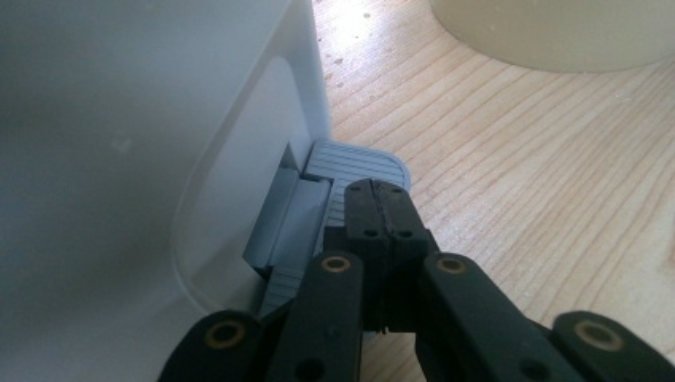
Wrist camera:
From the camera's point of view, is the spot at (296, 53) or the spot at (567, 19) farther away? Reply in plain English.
Comparing how far the spot at (567, 19) and the spot at (296, 53) are from the camera, the farther is the spot at (567, 19).
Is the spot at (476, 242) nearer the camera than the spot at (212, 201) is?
no
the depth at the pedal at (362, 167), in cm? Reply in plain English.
The depth of the pedal at (362, 167) is 11.6 cm.
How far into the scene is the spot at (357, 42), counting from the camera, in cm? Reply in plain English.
The distance between the lens and the spot at (357, 42) is 19.0 cm.
